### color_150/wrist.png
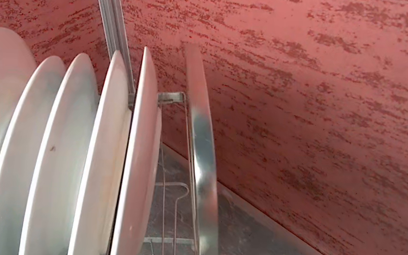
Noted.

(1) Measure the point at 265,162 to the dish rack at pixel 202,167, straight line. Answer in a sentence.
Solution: It's about 41.1 cm.
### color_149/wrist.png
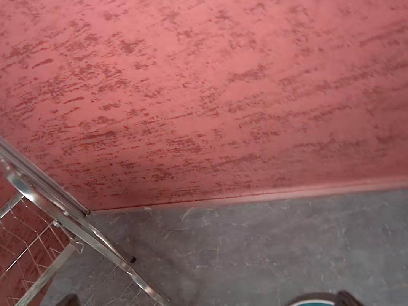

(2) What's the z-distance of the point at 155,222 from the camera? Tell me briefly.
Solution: 76.6 cm, roughly.
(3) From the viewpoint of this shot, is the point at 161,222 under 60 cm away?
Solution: No
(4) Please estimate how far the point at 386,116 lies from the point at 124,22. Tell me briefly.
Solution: Close to 47.7 cm.
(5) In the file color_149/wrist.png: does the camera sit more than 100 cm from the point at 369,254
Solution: No
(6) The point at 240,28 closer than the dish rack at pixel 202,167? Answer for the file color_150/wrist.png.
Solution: No
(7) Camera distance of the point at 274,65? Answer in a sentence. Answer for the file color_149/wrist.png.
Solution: It's 43.3 cm away.
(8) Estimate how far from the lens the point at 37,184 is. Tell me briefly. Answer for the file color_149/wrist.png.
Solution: Roughly 82.4 cm from the viewpoint.
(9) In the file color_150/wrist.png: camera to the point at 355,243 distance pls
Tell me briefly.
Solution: Somewhere near 54.9 cm.
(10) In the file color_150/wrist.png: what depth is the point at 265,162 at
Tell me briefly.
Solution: Somewhere near 58.8 cm.
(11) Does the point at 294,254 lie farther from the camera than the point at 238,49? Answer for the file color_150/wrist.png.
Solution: Yes
